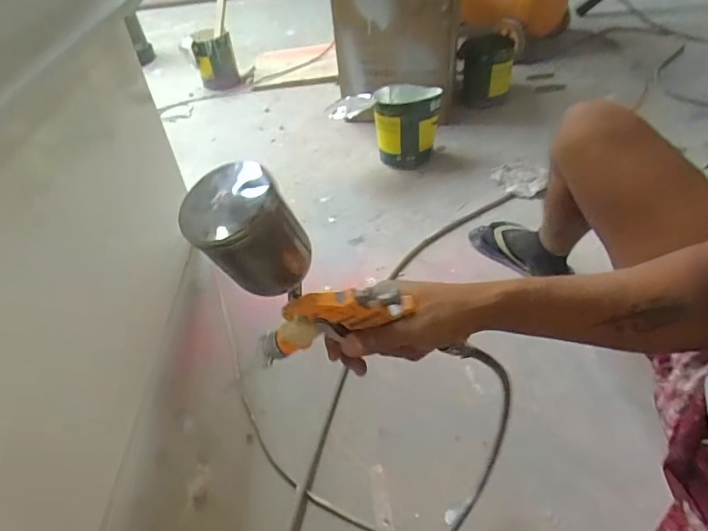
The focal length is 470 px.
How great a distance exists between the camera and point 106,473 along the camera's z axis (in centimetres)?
73.0

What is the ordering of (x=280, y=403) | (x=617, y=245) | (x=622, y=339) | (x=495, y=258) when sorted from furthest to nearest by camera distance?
(x=495, y=258)
(x=280, y=403)
(x=617, y=245)
(x=622, y=339)

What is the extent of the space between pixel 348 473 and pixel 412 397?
174mm

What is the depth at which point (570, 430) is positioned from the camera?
796 millimetres

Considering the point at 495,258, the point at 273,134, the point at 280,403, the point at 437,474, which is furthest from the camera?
the point at 273,134

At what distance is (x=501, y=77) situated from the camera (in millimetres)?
1685

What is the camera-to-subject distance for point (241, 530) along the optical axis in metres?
0.760

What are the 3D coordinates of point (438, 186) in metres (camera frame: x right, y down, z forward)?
(0.240, -0.226, 1.350)

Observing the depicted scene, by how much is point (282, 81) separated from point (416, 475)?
175.4cm

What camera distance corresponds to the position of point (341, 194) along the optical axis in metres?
1.356

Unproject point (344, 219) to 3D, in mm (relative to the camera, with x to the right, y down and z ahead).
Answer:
(-26, -123, 1254)

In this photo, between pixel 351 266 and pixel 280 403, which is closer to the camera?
pixel 280 403

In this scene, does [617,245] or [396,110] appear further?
[396,110]

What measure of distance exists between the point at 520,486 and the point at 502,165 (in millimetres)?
941

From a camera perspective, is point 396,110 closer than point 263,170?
No

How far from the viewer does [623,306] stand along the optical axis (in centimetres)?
42.4

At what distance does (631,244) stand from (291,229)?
0.372m

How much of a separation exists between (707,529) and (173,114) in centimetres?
200.3

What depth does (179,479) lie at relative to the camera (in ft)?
2.521

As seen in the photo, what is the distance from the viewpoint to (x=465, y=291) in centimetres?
42.9

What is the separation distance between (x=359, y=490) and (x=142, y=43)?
96.77 inches

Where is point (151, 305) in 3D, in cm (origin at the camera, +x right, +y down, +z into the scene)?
(-57.2, 11.4, 134.0)

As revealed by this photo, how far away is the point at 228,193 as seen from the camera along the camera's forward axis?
0.351m
